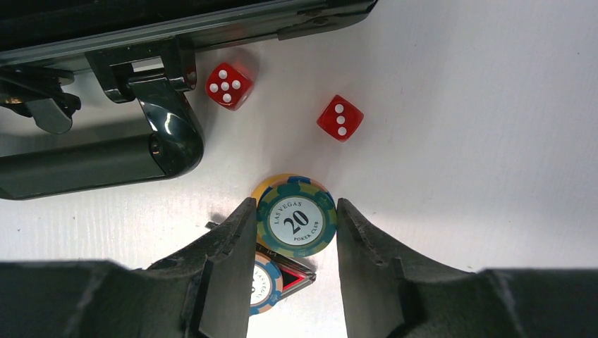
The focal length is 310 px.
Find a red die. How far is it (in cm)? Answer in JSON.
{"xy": [339, 121], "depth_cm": 14.4}
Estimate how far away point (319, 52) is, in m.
0.153
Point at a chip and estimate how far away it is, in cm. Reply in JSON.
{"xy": [266, 286], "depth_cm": 16.6}
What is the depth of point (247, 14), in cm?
10.5
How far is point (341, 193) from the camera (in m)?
0.170
